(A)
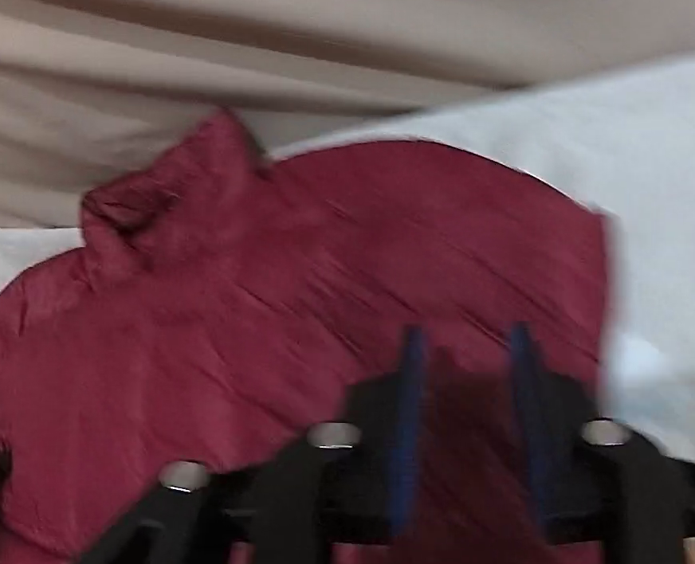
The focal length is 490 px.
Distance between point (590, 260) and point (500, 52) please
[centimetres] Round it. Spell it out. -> twelve centimetres
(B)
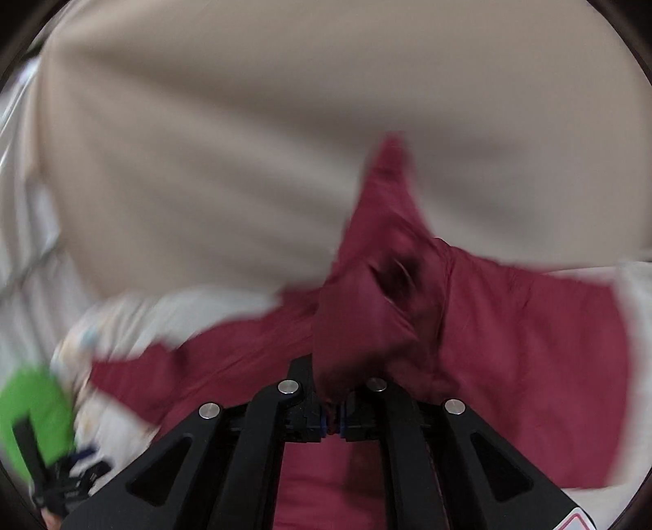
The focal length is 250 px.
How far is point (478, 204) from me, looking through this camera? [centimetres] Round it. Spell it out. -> twenty-three centimetres
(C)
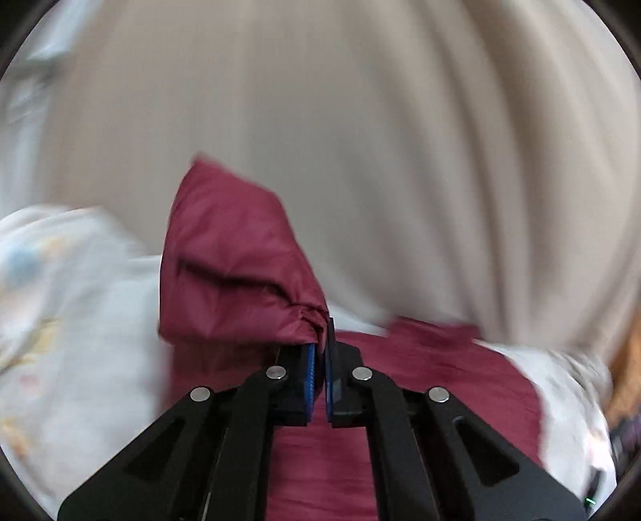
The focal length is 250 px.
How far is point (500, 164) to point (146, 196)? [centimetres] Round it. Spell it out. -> forty-seven centimetres
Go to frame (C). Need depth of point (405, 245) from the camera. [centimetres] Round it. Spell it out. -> twenty-nine centimetres
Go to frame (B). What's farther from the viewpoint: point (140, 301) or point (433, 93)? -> point (140, 301)
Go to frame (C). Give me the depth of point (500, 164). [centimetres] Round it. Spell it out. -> twenty-one centimetres
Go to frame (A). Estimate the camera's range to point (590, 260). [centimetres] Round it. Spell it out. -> twenty-one centimetres
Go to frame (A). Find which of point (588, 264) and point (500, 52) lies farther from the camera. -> point (500, 52)
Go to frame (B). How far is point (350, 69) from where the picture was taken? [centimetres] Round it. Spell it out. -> sixteen centimetres
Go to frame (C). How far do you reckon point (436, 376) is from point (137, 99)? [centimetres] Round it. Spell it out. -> sixty-two centimetres
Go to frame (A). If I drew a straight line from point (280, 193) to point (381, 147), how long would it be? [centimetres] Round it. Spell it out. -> seven centimetres
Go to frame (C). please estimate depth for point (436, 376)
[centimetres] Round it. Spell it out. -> thirty-five centimetres
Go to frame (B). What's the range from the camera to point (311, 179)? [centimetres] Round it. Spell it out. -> twenty-five centimetres
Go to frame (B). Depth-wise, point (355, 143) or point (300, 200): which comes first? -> point (355, 143)
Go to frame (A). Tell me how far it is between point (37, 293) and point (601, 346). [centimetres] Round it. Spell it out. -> forty-nine centimetres
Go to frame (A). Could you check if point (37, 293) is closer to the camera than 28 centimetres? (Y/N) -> N
